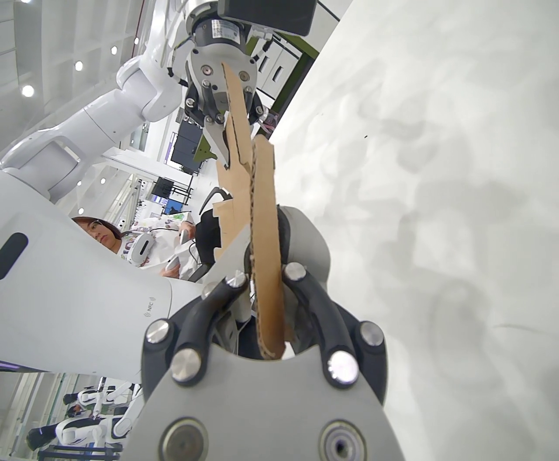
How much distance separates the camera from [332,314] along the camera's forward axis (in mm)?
69

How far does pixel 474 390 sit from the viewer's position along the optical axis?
0.422 feet

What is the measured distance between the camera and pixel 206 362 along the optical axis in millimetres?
59

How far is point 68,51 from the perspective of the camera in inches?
153.46

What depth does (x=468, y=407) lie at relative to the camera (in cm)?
12.8

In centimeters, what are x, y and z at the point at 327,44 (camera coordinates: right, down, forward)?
(13.5, -43.4, 49.0)

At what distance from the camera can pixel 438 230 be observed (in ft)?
0.605

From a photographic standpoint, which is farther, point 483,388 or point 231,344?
point 483,388

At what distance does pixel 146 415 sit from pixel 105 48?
25.222 ft

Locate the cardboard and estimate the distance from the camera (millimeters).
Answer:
(264, 245), 90 millimeters

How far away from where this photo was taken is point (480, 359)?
133mm

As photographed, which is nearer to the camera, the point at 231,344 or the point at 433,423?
the point at 231,344

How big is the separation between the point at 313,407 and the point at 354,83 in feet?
1.447

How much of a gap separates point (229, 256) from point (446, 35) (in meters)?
0.351

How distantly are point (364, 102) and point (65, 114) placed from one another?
23.062ft

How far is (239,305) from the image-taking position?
8.3 cm

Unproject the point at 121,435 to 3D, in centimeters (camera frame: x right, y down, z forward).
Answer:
(-146.6, 209.1, 179.5)

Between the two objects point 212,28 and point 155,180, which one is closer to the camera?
point 212,28
